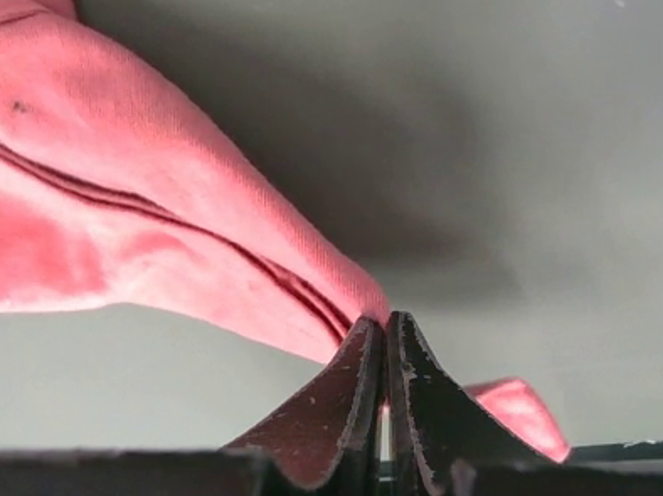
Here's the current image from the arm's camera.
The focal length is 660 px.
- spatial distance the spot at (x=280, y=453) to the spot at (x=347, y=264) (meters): 0.090
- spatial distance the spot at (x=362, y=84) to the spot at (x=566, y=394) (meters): 0.125
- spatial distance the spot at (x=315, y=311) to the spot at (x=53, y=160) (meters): 0.072
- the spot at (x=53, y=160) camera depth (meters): 0.161
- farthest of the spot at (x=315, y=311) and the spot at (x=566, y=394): spot at (x=566, y=394)
